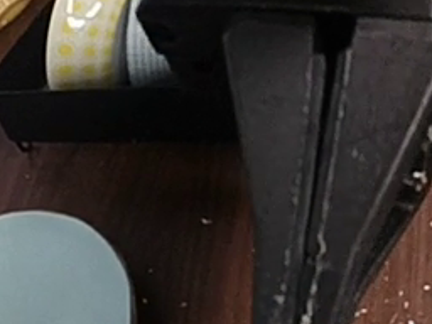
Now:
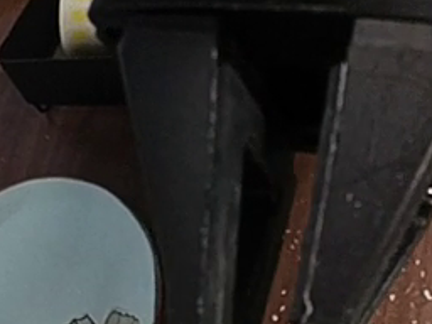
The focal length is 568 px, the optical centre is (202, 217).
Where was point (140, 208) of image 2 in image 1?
[118, 244]
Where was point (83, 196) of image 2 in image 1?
[62, 230]
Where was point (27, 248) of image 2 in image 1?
[1, 281]
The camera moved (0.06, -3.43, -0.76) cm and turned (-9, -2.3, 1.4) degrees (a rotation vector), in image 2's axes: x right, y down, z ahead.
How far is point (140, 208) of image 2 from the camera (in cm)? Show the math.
Match in image 1: (118, 244)
Lens distortion: small
Without the rotation = (118, 244) rotated by (9, 2.3, -1.4) degrees = (140, 156)
Disparity in y = 156 − 208 = -52 px
Pixels from centre = 156 − 217 = -61 px
Depth = (focal length × move down − pixels from centre × move ahead) ÷ disparity = (568 × (-3.43) − (-61) × (-0.76)) ÷ (-52) = (-1948.24 − 46.36) ÷ (-52) = -1994.6 ÷ (-52) = 38.4 cm
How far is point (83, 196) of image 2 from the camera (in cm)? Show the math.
Match in image 1: (62, 230)
Lens distortion: small
Without the rotation = (62, 230) rotated by (9, 2.3, -1.4) degrees = (84, 144)
Disparity in y = 144 − 196 = -52 px
Pixels from centre = 144 − 217 = -73 px
Depth = (focal length × move down − pixels from centre × move ahead) ÷ disparity = (568 × (-3.43) − (-73) × (-0.76)) ÷ (-52) = (-1948.24 − 55.48) ÷ (-52) = -2003.72 ÷ (-52) = 38.5 cm
